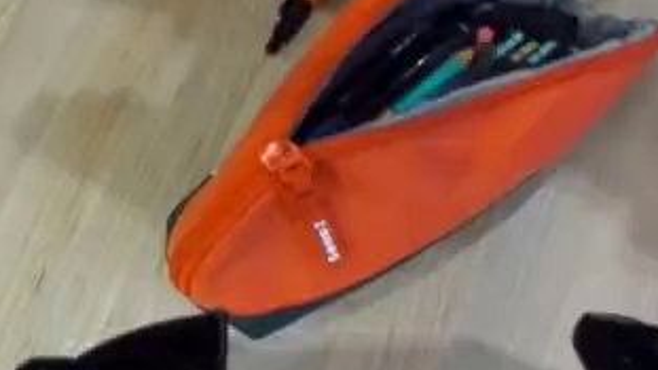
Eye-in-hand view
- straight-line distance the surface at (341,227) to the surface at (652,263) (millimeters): 162
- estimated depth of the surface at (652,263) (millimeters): 384
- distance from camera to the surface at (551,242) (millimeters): 386
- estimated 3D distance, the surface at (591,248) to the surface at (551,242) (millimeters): 19
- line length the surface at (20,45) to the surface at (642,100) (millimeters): 321
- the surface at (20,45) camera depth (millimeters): 409
